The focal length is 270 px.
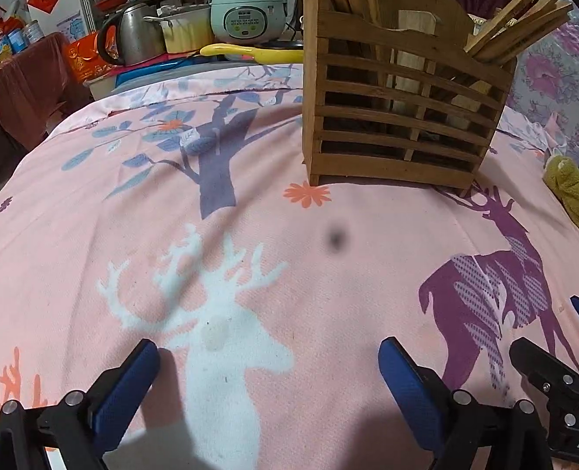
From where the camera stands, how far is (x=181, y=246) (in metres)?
0.140

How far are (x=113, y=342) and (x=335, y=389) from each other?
0.104 meters

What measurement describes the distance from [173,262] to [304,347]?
8.0cm

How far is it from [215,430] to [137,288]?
0.081 metres

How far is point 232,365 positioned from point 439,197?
0.187 m

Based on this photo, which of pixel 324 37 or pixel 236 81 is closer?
pixel 324 37

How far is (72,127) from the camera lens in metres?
0.297

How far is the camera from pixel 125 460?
0.211 ft

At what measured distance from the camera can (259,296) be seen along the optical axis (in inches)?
4.83

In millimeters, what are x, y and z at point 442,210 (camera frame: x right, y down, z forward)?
(114, -21, 177)

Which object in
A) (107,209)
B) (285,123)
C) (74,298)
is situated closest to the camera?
(74,298)

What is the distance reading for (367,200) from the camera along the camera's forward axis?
6.89 inches

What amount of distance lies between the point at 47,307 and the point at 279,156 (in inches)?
7.72

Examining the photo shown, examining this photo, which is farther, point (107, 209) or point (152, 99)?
point (152, 99)

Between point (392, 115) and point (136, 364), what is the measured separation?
189mm

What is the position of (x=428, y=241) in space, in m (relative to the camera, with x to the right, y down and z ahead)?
(0.088, 0.002, 0.154)

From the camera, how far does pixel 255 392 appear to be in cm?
9.3

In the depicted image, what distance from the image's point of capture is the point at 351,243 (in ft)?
0.489

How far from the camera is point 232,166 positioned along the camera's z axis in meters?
0.192

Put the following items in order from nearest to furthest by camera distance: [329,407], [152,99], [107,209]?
[329,407] < [107,209] < [152,99]

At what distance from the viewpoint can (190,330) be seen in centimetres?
10.9

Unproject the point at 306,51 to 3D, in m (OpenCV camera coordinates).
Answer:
(0.015, -0.130, 0.157)
